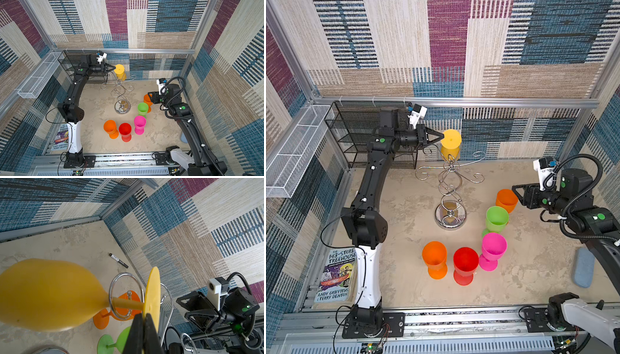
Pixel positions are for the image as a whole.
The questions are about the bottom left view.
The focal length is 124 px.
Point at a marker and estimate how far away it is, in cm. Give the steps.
Position in the image: (118, 260)
Edge pixels: (109, 253), (128, 267)
Size in the image = √((128 − 109)² + (267 − 253)²) = 24 px
Actual size ≈ 14.3 cm
Distance = focal length × actual size / size in the image = 124 × 14.3 / 24 = 73.9 cm
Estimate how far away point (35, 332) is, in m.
0.316
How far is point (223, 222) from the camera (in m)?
0.636
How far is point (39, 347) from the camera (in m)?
0.309
